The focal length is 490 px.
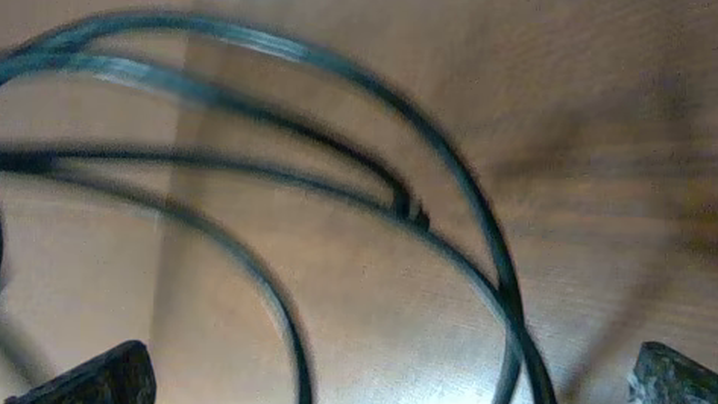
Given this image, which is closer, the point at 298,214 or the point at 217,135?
the point at 298,214

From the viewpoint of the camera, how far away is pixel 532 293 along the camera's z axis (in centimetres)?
17.3

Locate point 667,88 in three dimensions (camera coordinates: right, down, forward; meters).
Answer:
(0.091, -0.033, 0.138)

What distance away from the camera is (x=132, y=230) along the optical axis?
0.856 meters

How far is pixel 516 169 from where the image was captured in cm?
18.7

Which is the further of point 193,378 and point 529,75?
point 193,378

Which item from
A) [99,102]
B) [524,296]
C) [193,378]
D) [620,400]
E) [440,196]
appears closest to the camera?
[620,400]

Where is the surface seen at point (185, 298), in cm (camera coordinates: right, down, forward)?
(-22.4, 12.6, 65.8)

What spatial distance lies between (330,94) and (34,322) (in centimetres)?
69.9

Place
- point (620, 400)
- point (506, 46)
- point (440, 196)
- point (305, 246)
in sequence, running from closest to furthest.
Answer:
point (620, 400)
point (506, 46)
point (440, 196)
point (305, 246)

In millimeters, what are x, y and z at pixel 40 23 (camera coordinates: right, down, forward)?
(-499, -281, 800)

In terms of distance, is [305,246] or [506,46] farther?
[305,246]

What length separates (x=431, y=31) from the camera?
246 mm

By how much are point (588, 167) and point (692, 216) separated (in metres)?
0.037

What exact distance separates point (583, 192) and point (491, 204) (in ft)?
0.138

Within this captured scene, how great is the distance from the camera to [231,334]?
472 mm

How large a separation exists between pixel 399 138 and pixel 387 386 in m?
0.126

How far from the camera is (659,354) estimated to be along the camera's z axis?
0.084 m

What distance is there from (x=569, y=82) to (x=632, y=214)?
5.3 cm

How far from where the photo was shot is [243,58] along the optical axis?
1.817 feet

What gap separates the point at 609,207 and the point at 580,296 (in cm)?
3.1

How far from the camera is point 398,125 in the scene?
26.3cm

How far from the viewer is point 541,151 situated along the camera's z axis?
177mm
